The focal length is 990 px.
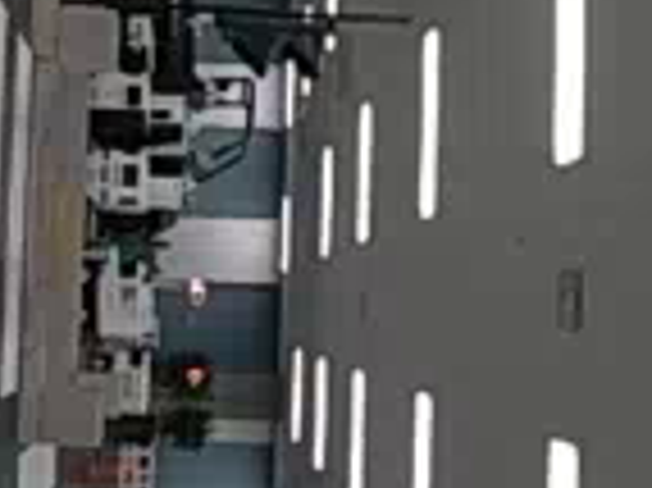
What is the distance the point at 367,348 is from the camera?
8642 mm

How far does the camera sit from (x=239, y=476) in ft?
47.476

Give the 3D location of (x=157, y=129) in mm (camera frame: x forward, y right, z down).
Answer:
(9765, -1703, -1137)

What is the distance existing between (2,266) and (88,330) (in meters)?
3.821

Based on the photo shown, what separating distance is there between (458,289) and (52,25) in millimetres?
3141

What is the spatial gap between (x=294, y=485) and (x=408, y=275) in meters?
6.272

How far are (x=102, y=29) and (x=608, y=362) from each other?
13.614 feet

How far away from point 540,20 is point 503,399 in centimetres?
184.0

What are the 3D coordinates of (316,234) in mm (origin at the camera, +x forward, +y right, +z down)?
(11493, -158, -102)

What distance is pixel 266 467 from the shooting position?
47.687 ft

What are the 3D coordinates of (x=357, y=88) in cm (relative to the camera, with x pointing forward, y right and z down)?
(943.8, 24.8, -144.2)

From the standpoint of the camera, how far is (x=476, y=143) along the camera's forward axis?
19.039 ft

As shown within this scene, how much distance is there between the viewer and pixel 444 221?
6.395 metres

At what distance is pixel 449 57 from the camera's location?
21.261 ft

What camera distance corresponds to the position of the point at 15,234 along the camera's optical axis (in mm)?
5892

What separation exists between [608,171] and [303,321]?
8.780 meters

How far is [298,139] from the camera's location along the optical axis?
43.504 feet

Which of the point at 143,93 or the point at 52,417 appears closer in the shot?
the point at 52,417

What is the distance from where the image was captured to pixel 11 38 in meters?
5.552

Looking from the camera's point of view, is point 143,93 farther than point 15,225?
Yes
